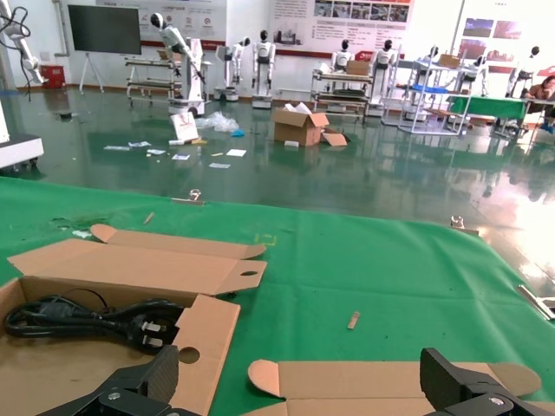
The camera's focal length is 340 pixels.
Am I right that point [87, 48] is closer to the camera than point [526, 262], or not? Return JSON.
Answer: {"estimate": false}
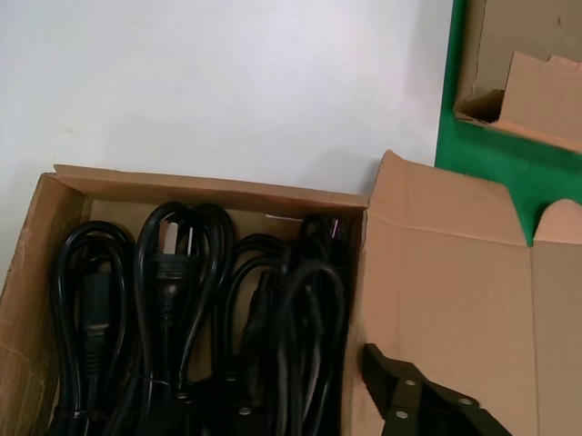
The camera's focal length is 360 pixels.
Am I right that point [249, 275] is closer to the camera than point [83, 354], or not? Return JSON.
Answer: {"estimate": false}
